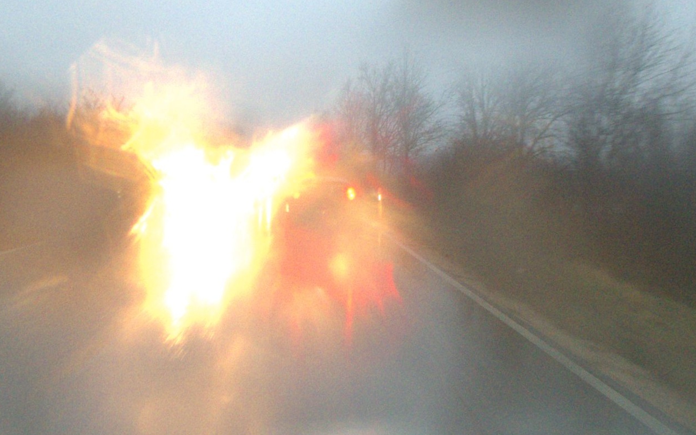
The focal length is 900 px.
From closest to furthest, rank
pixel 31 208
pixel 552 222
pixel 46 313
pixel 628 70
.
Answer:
pixel 46 313 < pixel 628 70 < pixel 552 222 < pixel 31 208

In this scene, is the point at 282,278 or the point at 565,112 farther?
the point at 565,112

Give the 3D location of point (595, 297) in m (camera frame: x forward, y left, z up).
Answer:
(12.34, -3.35, -1.03)

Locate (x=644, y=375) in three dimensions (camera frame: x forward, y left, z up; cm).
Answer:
(740, -240, -122)

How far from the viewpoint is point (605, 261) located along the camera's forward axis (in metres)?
16.6

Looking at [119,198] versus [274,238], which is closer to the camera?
[274,238]

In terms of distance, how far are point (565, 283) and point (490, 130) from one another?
14074 mm

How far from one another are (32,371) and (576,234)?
14.9 metres

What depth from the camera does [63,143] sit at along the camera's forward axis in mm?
41144

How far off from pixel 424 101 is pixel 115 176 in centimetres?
2334

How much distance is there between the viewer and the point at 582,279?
47.0 ft

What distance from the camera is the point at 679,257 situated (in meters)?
14.0

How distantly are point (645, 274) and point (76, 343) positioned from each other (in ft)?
32.5

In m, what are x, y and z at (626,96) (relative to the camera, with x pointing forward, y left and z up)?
(20.10, -6.23, 2.58)

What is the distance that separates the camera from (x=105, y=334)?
28.1ft

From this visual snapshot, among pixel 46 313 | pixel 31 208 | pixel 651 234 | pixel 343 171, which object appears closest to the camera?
pixel 46 313

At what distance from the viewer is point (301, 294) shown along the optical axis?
59.3 feet

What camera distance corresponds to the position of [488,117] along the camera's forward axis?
27779 millimetres

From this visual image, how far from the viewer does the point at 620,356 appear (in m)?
8.01

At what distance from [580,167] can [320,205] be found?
17.9 feet

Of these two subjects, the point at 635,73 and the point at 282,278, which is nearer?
the point at 282,278

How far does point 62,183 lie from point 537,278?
2739 cm

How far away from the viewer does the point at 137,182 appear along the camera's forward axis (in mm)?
31237
